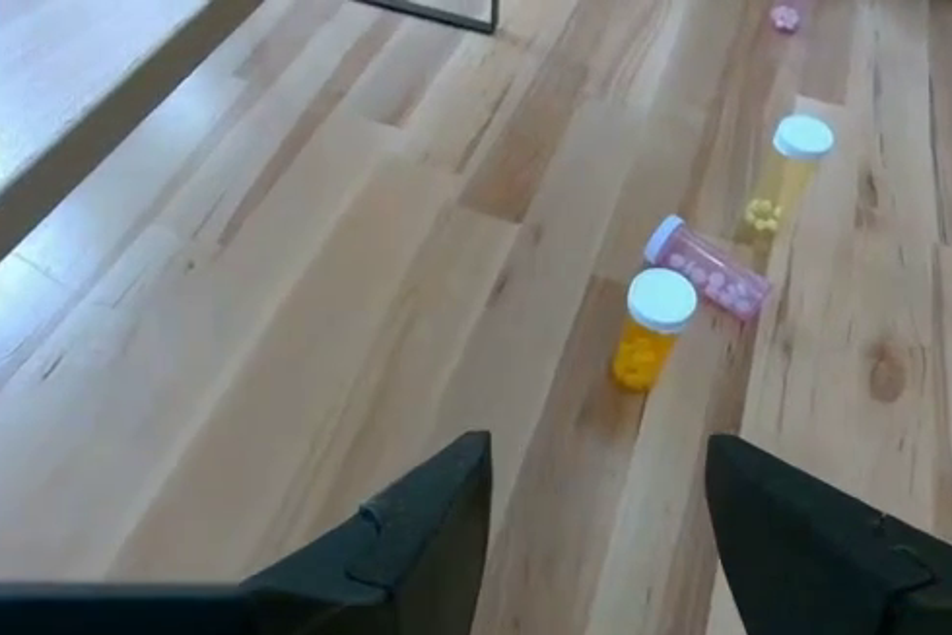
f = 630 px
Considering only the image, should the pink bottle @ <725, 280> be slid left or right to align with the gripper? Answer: left
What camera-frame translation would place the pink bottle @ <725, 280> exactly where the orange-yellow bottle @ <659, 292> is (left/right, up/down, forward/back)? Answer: 1.8 in left, 0.5 in down, 2.8 in back
